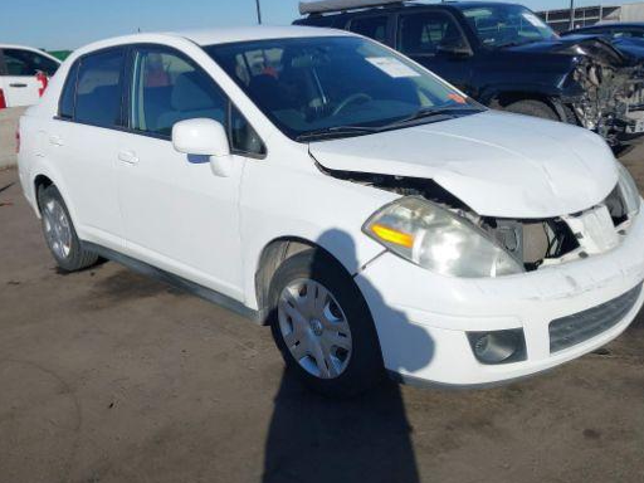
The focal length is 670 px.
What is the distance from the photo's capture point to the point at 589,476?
2509mm

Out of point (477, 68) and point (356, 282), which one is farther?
point (477, 68)

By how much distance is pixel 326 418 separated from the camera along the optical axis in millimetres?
2993

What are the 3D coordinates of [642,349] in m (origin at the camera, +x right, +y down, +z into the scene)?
(1.66, 0.56, 3.46)

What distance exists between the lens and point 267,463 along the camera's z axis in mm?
2712

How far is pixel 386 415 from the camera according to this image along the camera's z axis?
2.98 metres

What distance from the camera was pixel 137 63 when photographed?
160 inches

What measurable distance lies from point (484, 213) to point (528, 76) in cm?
466

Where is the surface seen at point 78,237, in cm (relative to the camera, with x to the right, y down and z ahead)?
(-176, -3, 482)

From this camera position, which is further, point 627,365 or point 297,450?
point 627,365

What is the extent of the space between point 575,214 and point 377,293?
0.94 m

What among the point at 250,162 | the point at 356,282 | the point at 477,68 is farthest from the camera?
the point at 477,68

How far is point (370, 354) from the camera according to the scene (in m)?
2.82

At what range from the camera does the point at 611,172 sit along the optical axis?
3.14m

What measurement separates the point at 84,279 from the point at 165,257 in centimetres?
148

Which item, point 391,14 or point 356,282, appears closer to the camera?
point 356,282

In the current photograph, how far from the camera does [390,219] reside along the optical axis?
2668mm

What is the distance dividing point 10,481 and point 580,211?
2.62m

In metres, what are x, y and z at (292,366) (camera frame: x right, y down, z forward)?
(-0.14, 0.61, 3.24)

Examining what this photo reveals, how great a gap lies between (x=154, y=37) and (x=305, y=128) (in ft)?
4.40

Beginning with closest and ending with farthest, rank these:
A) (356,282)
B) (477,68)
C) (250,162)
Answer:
1. (356,282)
2. (250,162)
3. (477,68)

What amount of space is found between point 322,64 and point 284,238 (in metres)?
1.28

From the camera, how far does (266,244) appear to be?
3.14 meters
